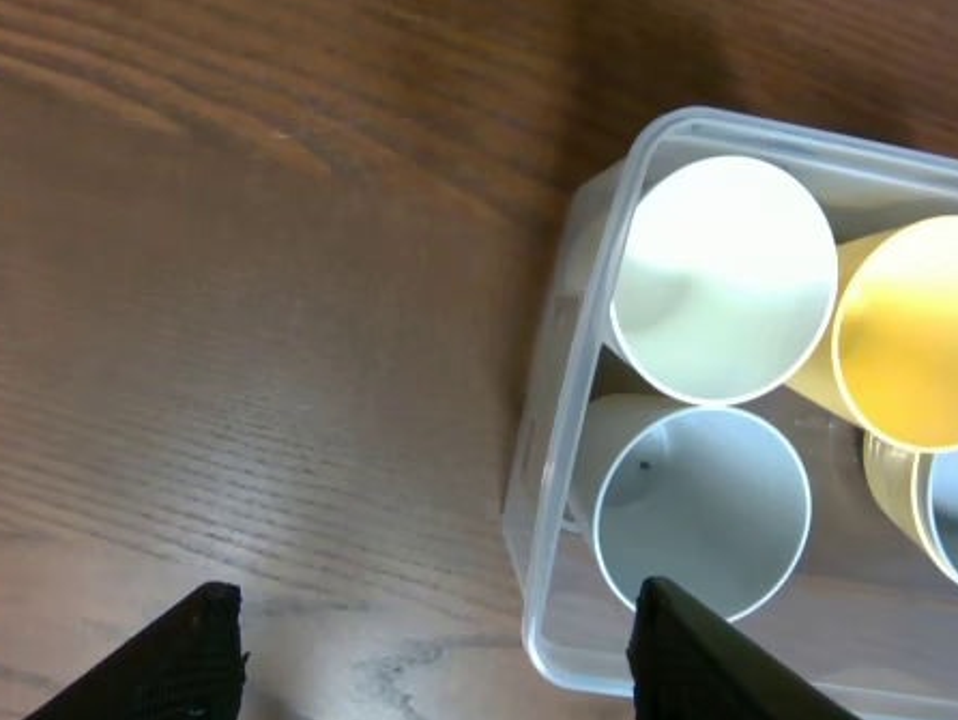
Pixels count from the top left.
What's the remaining forward stroke to the yellow cup seen at column 924, row 368?
Answer: 15.7cm
Operator check: the yellow cup seen at column 924, row 368 left or right of TCP?
Answer: Right
